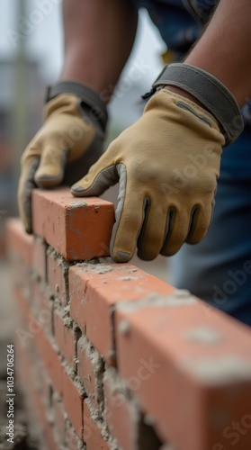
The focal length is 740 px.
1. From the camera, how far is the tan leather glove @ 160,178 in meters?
0.733
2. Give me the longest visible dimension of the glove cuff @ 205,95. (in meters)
0.098
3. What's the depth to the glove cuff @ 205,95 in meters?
0.746
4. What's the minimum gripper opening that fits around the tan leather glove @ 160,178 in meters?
0.120
